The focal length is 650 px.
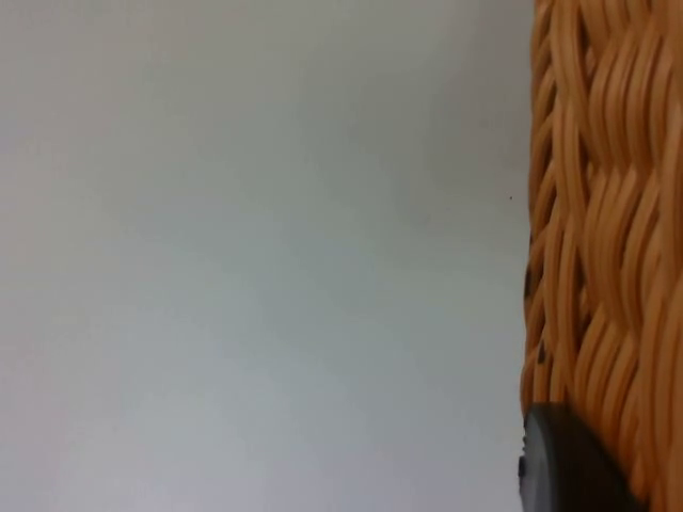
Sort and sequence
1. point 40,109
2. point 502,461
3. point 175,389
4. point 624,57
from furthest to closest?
1. point 502,461
2. point 175,389
3. point 40,109
4. point 624,57

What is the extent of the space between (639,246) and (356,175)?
202 mm

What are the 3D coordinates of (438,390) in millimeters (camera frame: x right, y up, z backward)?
(46, -61, -327)

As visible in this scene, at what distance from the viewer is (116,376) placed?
10.13 inches

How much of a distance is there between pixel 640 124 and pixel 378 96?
0.207 metres

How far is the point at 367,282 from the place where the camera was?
0.993ft

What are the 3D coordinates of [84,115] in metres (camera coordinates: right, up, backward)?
(-0.096, 0.056, -0.243)

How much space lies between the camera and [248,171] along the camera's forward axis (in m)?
0.272

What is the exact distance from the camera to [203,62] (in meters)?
0.259

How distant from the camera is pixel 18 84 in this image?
0.232 meters

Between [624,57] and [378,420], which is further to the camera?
[378,420]

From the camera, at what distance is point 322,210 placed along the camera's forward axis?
28.9 centimetres

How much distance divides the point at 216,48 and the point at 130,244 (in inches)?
3.33

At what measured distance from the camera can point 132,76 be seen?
248 millimetres

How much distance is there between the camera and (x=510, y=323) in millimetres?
343

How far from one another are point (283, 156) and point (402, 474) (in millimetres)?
165

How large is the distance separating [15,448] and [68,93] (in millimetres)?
132

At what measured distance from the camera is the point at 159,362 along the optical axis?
26.4cm

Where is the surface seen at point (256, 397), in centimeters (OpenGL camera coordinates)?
(-3.9, -5.6, -28.4)

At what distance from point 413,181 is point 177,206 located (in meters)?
0.110

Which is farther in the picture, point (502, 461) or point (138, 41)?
point (502, 461)

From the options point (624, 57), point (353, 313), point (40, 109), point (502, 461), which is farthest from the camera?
point (502, 461)

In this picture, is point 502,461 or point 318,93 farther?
point 502,461
